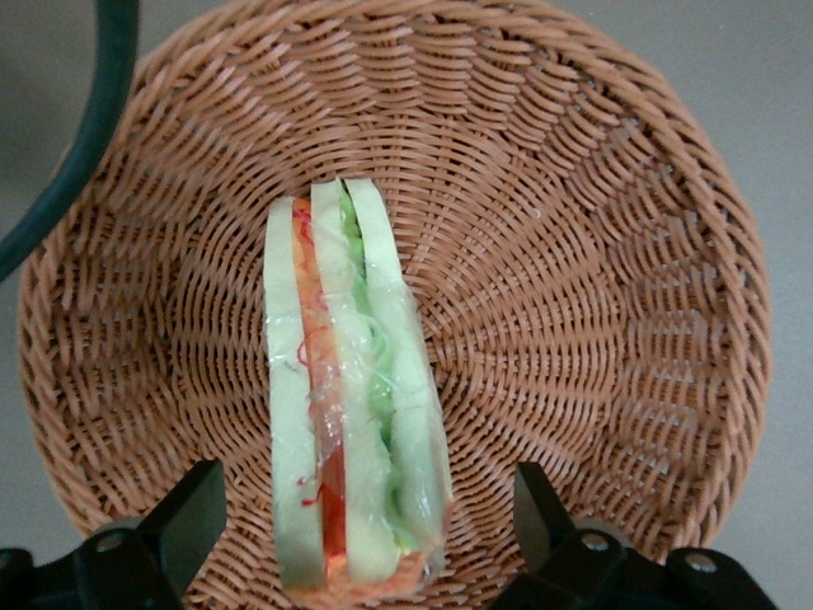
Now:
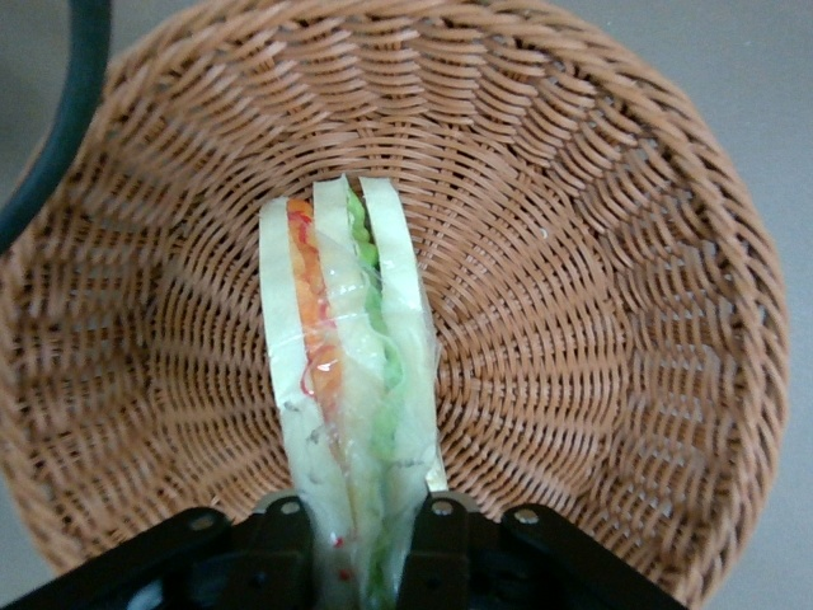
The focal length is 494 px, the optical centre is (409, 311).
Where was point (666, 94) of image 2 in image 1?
[643, 75]
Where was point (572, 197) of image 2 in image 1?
[562, 178]
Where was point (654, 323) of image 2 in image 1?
[645, 293]
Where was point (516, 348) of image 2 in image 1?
[516, 322]
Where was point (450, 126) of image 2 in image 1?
[445, 116]
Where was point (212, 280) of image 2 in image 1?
[228, 271]
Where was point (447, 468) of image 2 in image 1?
[456, 439]
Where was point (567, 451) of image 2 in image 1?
[568, 419]
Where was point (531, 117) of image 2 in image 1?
[520, 104]
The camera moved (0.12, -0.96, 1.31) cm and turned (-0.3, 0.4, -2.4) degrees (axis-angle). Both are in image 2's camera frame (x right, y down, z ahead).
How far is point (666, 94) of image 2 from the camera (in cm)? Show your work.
Same point in image 1: (643, 75)
Lens distortion: small
Without the rotation = (643, 75) rotated by (0.3, -0.4, 2.4) degrees = (649, 83)
Disparity in x = 649 - 666 = -17 px
Pixels from centre = 649 - 409 = 240 px
Depth = (focal length * move right - pixels from centre * move ahead) / disparity = (494 * 0.12 - 240 * 1.31) / (-17) = (59.28 - 314.4) / (-17) = -255.12 / (-17) = 15.0 cm
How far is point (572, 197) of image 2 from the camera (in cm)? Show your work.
Same point in image 1: (562, 178)
Lens distortion: small
Without the rotation = (562, 178) rotated by (0.3, -0.4, 2.4) degrees = (564, 182)
Disparity in y = 182 - 197 = -15 px
Pixels from centre = 182 - 311 = -129 px
Depth = (focal length * move down - pixels from centre * move ahead) / disparity = (494 * (-0.96) - (-129) * 1.31) / (-15) = (-474.24 - (-168.99)) / (-15) = -305.25 / (-15) = 20.4 cm
